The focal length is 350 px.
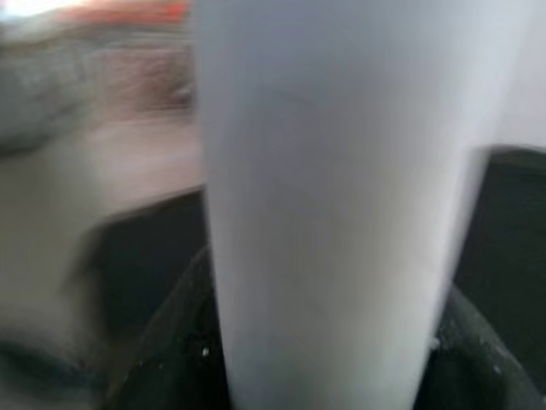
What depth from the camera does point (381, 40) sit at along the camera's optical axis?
0.043 m

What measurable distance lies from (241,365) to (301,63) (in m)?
0.048

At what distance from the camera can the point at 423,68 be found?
1.77 inches

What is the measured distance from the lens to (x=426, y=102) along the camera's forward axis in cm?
4.7

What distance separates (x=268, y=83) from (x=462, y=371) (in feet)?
0.184

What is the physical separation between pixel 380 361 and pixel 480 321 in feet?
0.074

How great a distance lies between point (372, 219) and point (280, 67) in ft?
0.085

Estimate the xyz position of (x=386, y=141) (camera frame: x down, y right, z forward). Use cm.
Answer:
(-0.8, 1.6, 4.8)

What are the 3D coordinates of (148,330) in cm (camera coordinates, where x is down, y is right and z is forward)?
(2.4, -2.4, 6.6)

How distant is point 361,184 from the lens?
50 mm

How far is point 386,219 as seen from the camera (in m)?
0.053

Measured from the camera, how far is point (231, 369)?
0.060 metres

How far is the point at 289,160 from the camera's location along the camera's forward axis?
49 millimetres

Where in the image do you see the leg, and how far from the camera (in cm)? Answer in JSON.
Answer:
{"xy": [333, 206], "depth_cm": 5.1}

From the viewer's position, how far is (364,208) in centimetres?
5.2
